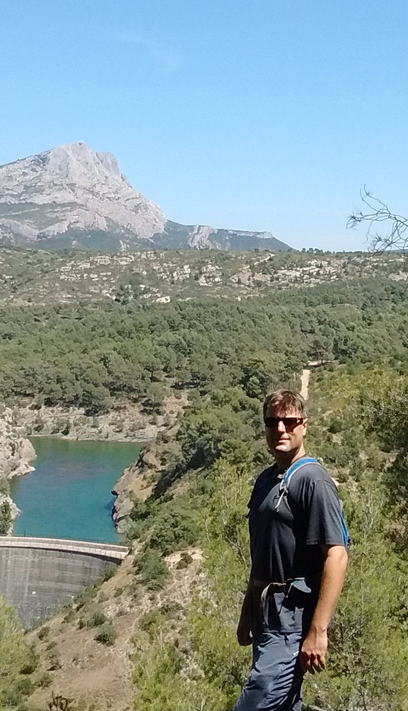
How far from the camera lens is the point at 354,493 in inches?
330

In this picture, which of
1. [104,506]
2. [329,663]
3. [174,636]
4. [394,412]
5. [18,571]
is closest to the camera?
[394,412]

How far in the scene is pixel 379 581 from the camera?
6.62 meters

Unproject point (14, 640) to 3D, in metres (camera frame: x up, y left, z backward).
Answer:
(-5.21, 3.46, -12.26)

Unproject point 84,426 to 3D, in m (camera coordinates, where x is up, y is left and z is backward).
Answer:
(-6.60, 10.96, -63.25)

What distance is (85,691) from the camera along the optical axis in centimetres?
1784

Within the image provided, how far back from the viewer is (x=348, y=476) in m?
19.0

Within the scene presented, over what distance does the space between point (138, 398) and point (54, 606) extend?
38291 mm

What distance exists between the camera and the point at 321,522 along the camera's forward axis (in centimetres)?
218

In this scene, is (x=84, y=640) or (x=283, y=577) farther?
(x=84, y=640)

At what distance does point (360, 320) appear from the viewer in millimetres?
64162

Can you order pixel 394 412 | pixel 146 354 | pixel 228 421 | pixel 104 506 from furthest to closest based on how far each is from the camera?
pixel 146 354 > pixel 104 506 > pixel 228 421 > pixel 394 412

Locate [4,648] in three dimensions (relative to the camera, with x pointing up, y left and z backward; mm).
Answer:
(-5132, 3496, -11749)

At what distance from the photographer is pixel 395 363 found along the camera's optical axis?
22.8m

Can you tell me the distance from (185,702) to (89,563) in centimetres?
2067

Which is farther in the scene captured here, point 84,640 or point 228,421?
point 228,421

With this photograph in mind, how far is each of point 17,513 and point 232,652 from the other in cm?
3723

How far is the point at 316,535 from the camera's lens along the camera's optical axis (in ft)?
7.15

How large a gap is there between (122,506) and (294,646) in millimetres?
41178

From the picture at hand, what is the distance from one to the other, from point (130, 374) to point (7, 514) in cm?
2753

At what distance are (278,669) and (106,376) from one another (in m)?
63.6

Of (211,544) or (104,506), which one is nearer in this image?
(211,544)

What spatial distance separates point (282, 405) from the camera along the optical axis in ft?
7.94
